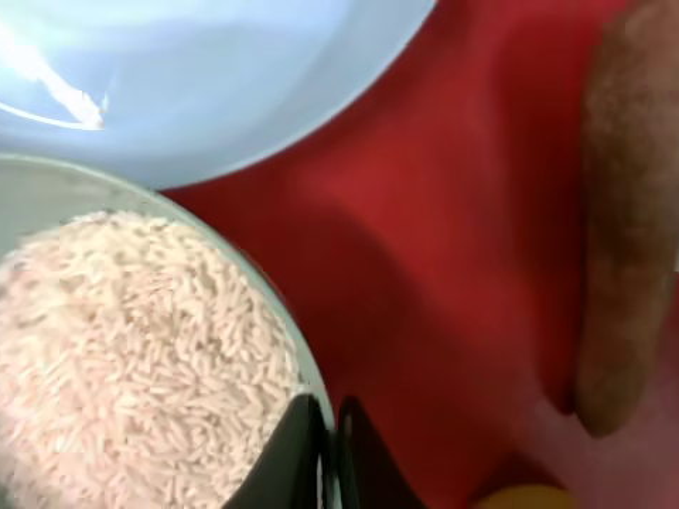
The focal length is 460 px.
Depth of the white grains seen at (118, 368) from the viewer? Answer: Its depth is about 4.7 inches.
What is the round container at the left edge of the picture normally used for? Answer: Holding food
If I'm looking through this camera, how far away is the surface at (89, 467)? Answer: It's roughly 4.9 inches from the lens.
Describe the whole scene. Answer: A bowl of pale, rice-like grains sits on a red surface, with a shiny white dish beside it at the top left. A long brown object with a tapered end lies on the right, and part of something orange-yellow shows at the bottom. The dark tips of a gripper are at the rim of the bowl of grains.
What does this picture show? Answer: A dark gripper at the rim of a bowl of rice-like grains on a red surface, with a white dish and a long brown object nearby.
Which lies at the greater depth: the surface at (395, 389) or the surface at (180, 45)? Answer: It would be the surface at (395, 389).
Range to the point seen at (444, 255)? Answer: Somewhere near 5.6 inches.
